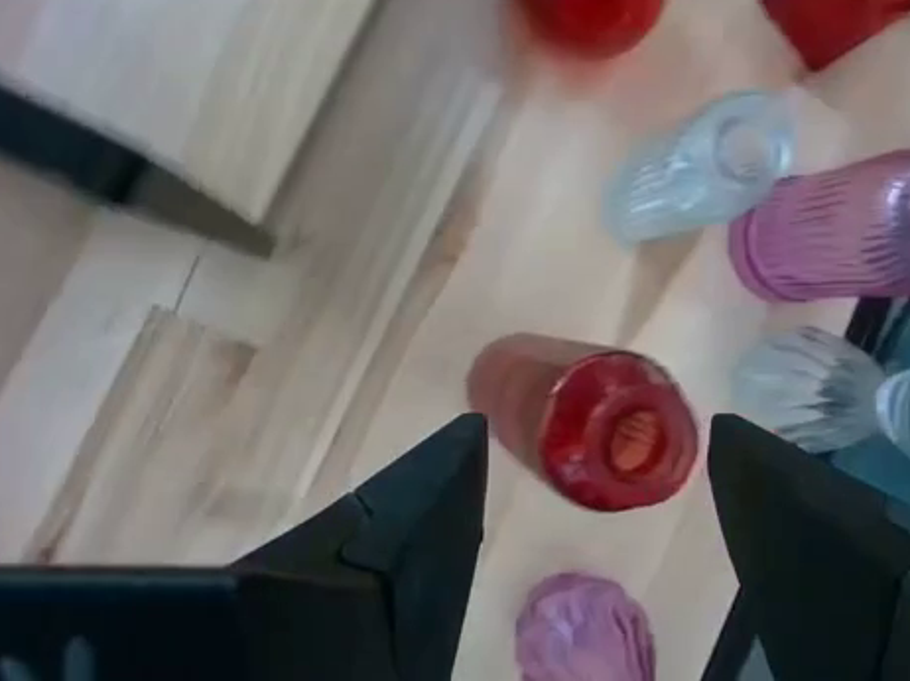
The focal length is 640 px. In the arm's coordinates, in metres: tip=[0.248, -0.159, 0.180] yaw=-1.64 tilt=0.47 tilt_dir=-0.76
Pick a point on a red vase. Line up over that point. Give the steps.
Red vase: pixel (585, 424)
Spot straight below the gripper: (444, 375)
Offset right in the picture ≈ 0.024 m
Offset up in the picture ≈ -0.007 m
Picture right, in the arm's axes = (cos(yaw), sin(yaw)) = (cos(-1.64), sin(-1.64)) = (-0.069, -0.998)
Picture up, in the arm's axes = (-sin(yaw), cos(yaw)) = (0.998, -0.069)
Move = offset right * picture right + offset up * picture up = 0.024 * (-0.069, -0.998) + (-0.007) * (0.998, -0.069) = (-0.009, -0.023) m
Target = tip + move = (0.248, -0.159) + (-0.009, -0.023) = (0.239, -0.182) m
Distance to move = sqrt((-0.009)^2 + (-0.023)^2) = 0.025 m
Lined up to begin with (within 0.02 m)? 0.025 >= 0.02, so no
